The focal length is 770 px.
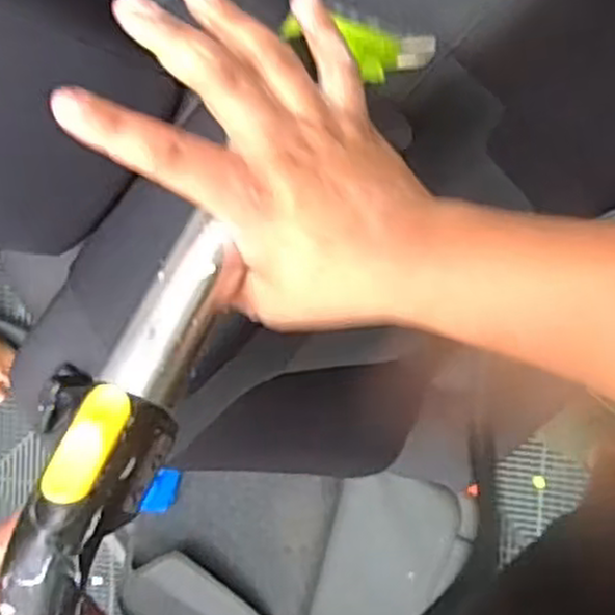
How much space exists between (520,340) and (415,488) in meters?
1.045

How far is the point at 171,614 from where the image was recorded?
153.4 cm

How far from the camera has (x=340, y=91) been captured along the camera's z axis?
0.386m

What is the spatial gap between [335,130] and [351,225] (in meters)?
0.049

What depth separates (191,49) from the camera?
1.155 feet

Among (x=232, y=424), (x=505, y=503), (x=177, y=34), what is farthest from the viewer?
(x=505, y=503)

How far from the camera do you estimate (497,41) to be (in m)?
0.585

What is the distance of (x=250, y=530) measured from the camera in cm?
149.0

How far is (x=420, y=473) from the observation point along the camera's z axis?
124.8 centimetres

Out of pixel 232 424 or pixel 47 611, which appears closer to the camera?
pixel 47 611

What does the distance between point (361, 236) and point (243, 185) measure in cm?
5.8

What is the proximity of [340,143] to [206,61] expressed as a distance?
7.1 centimetres

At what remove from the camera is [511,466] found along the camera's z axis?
4.540 feet

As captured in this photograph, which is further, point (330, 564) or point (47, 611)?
point (330, 564)

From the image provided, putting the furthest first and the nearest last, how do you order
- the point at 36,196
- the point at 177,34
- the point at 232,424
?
the point at 232,424 > the point at 36,196 > the point at 177,34

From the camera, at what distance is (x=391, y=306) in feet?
1.209

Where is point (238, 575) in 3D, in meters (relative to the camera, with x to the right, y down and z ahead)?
(-0.115, 0.484, 1.499)

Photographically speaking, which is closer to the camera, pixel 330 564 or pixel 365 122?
pixel 365 122

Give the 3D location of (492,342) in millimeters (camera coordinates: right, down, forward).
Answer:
(88, 16, 360)

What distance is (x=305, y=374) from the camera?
0.911 meters

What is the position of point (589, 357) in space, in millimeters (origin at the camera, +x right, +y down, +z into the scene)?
(128, 23, 337)

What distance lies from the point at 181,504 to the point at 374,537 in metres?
0.397

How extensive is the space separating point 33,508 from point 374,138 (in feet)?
0.742
